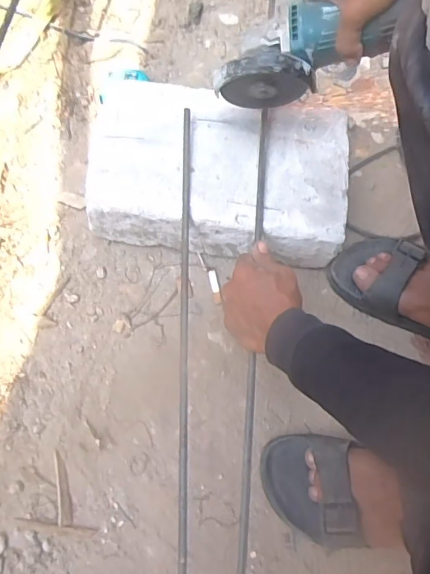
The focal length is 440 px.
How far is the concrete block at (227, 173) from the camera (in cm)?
59.5
